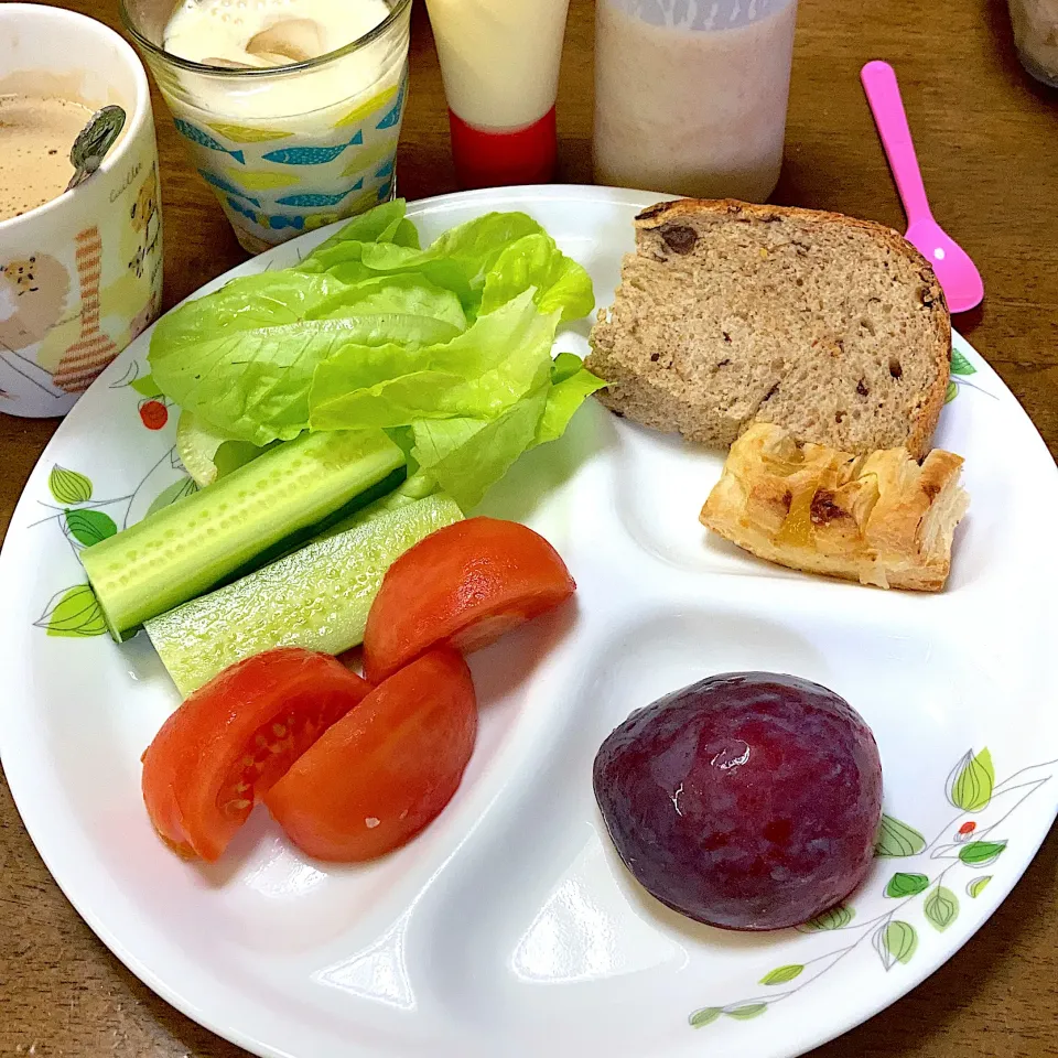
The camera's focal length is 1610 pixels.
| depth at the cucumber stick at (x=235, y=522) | 16 in |
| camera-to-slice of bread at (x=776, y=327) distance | 17 in |
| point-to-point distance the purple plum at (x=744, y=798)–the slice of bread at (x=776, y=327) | 6 in |
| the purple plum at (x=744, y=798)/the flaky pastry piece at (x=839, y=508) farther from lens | the flaky pastry piece |
